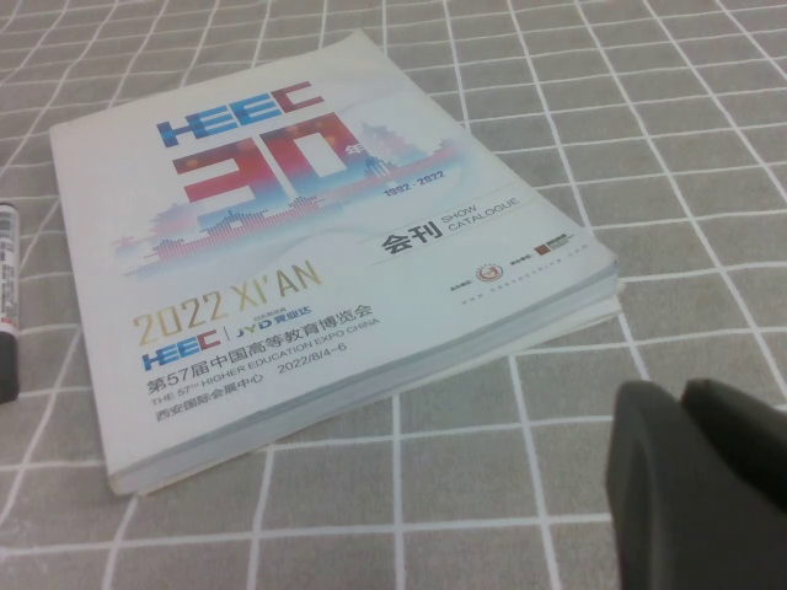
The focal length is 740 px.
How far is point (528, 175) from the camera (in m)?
0.388
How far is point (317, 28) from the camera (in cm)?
56.4
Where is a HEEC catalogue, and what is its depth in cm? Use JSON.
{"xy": [309, 246], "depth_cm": 35.0}
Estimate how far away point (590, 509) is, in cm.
24.8
